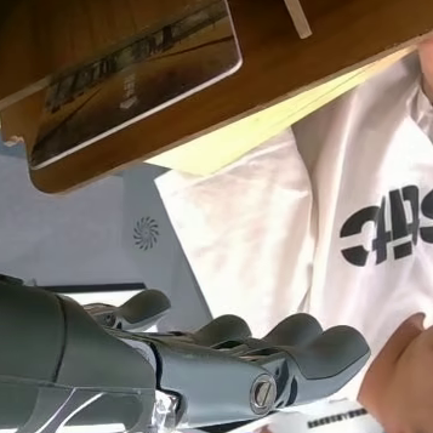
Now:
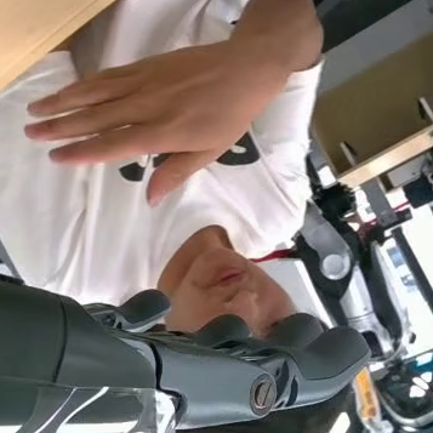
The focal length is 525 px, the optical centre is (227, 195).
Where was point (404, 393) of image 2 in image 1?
out of view
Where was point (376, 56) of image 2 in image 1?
out of view
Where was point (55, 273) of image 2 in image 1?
hidden
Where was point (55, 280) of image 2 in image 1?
hidden
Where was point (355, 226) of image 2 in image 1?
out of view
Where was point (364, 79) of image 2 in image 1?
out of view
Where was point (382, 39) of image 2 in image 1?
out of view
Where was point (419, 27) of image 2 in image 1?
out of view
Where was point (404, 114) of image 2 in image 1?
out of view
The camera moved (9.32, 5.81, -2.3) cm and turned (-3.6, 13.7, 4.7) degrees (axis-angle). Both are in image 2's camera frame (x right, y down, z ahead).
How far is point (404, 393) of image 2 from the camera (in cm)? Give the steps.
Match in image 1: out of view, so can't triangulate
Depth ≈ 177.1 cm
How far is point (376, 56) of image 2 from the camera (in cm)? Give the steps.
Match in image 1: out of view, so can't triangulate
Depth ≈ 264.1 cm
